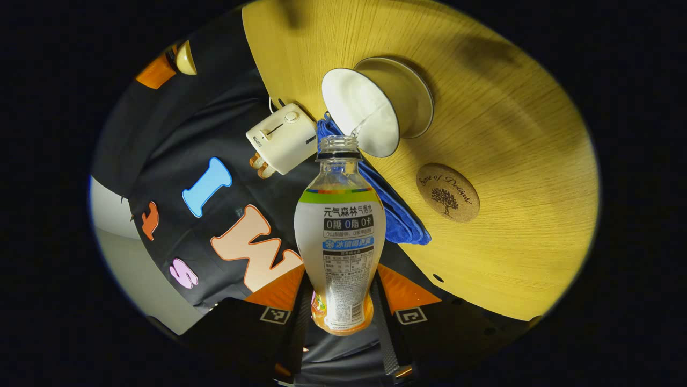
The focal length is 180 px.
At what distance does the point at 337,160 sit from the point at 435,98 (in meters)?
0.10

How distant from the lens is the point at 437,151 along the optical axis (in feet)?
0.49

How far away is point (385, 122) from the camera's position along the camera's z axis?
10.7cm

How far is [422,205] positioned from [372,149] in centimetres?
17.0

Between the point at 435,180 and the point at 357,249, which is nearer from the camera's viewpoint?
the point at 357,249

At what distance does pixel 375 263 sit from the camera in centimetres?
9.6

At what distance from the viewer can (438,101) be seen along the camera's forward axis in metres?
0.10

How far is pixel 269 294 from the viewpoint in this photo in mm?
83

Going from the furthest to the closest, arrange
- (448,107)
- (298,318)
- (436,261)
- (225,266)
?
1. (225,266)
2. (436,261)
3. (448,107)
4. (298,318)

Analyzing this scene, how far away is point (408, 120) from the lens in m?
0.11

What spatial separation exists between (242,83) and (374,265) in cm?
105.5

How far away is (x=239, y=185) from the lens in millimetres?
654

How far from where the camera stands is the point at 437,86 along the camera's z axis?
9.0 centimetres

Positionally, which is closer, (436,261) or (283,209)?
(436,261)

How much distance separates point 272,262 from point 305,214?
0.63 metres

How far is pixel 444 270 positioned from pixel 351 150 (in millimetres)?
465

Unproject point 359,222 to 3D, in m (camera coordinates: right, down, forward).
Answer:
(0.008, 0.015, 0.083)

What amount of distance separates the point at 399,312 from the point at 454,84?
0.535 feet

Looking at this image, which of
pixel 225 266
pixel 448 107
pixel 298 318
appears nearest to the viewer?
pixel 298 318

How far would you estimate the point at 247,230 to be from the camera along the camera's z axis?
24.12 inches

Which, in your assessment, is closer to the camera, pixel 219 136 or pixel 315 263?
pixel 315 263

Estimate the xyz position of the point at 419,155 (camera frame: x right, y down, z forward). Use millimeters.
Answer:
(86, -54, 178)

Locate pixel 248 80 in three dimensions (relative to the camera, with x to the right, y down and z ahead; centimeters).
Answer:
(-51.4, -70.9, 61.0)
